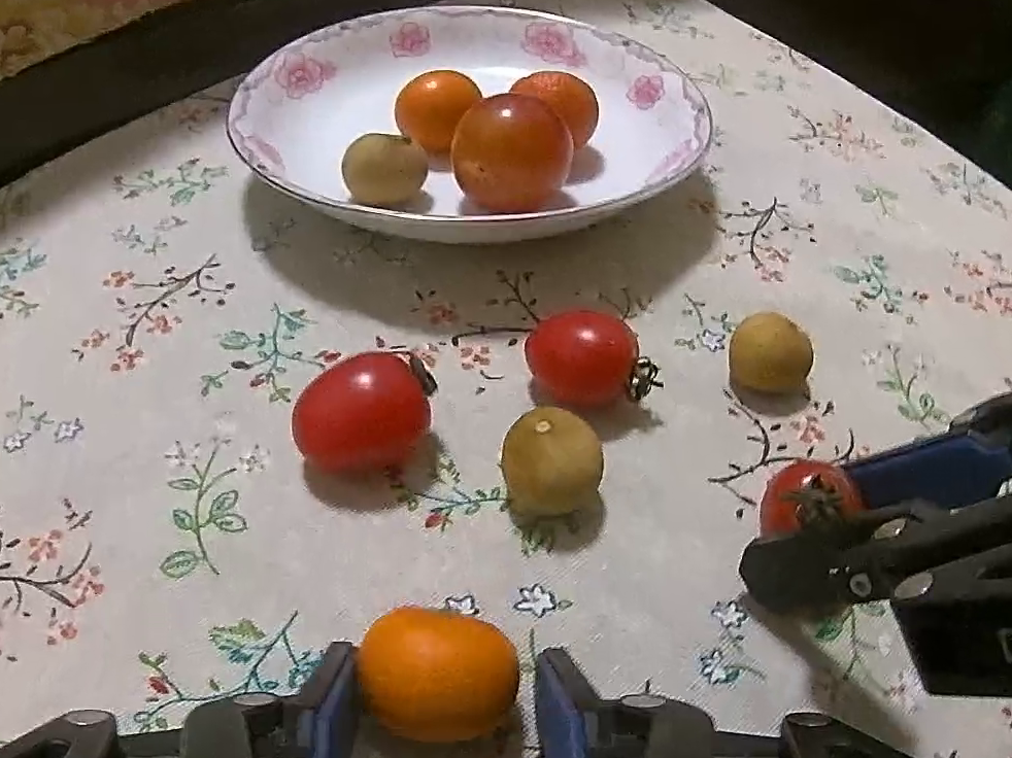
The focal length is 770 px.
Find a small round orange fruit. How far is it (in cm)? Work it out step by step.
Location: (438, 672)
Edge pixels: (428, 744), (445, 610)
Apparent size = √((445 - 428)² + (744 - 610)²) = 135 px
Actual size ≈ 2.6 cm
Distance = focal length · actual size / apparent size = 770 · 2.6 / 135 = 14.8 cm
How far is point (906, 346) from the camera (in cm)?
23.1
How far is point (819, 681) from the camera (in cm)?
16.6
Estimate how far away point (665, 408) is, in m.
0.21
